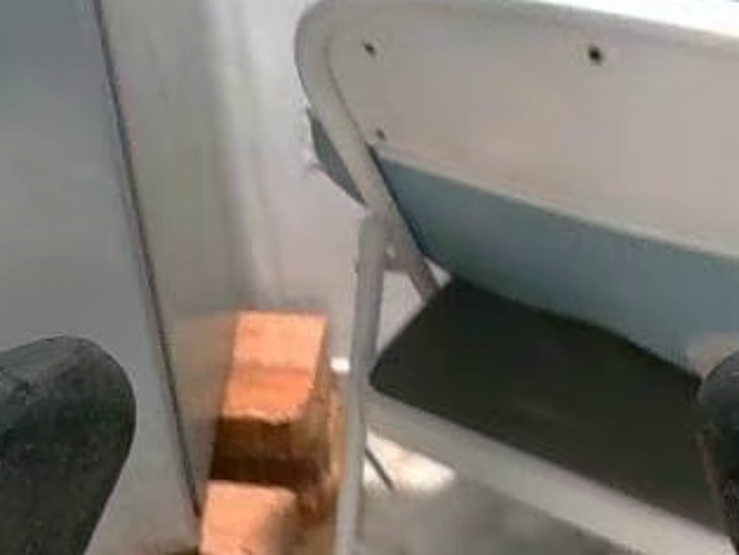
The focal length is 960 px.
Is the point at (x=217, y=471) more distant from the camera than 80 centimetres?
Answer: Yep
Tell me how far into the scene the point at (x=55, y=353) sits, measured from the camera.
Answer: The depth is 9.1 centimetres.
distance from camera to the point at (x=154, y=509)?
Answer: Around 83.7 centimetres.
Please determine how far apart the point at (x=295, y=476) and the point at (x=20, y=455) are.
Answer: roughly 99.0 centimetres
